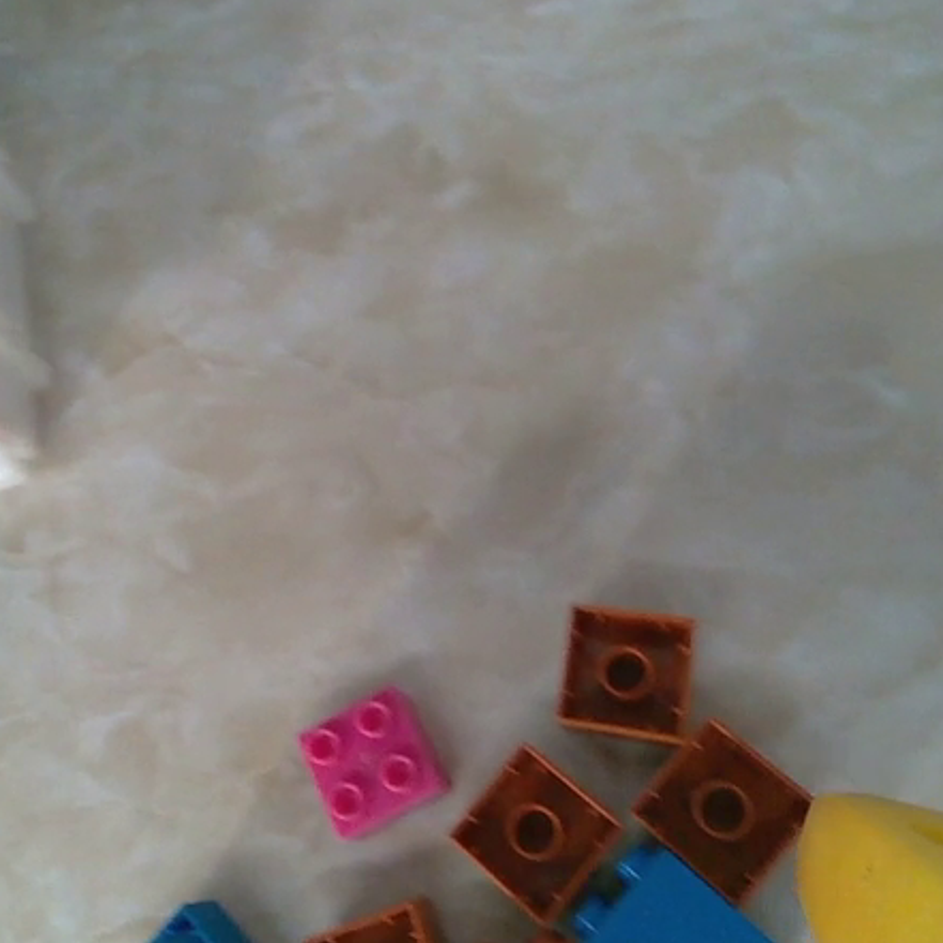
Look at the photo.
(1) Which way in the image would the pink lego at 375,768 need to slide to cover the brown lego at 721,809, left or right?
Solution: right
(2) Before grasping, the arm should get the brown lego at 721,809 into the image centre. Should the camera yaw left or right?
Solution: right
